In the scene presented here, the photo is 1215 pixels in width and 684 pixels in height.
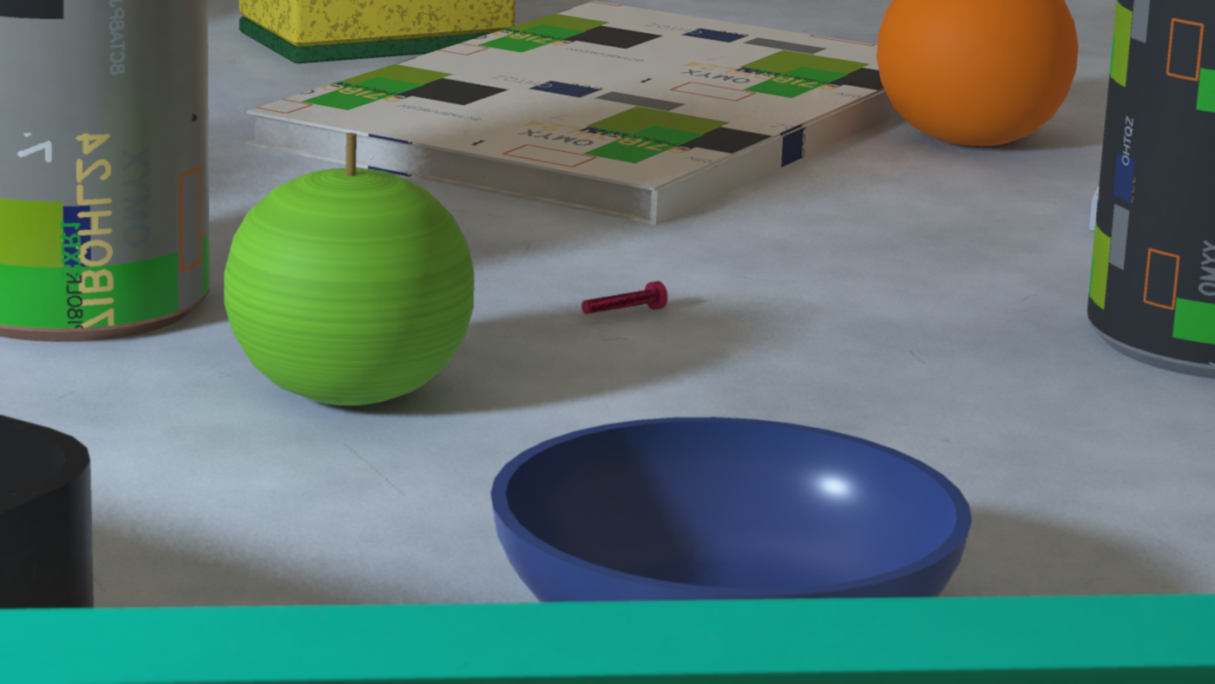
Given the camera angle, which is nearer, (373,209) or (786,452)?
(786,452)

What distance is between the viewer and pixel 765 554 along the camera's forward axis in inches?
24.14

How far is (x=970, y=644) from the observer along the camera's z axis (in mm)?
331

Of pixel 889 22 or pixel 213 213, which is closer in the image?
pixel 213 213

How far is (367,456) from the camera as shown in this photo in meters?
0.675

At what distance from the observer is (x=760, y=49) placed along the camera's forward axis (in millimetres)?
1047

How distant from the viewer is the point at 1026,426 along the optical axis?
0.711 meters

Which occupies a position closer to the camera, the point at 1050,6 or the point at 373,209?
the point at 373,209

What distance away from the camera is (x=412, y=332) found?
0.684 meters

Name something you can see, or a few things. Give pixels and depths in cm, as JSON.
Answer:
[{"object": "book", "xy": [594, 109], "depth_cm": 95.3}, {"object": "bolt", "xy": [628, 299], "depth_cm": 78.2}]

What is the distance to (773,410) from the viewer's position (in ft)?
2.349

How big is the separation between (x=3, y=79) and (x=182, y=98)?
0.153 ft

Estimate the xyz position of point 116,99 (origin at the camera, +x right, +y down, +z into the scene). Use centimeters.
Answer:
(-12.3, -6.1, 72.6)

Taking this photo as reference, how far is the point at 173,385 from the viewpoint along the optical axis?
716 mm

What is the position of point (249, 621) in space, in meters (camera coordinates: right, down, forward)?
(-0.041, 0.032, 0.329)

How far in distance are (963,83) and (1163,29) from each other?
210 millimetres

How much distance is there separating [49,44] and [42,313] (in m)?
0.070

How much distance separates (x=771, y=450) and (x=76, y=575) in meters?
0.168
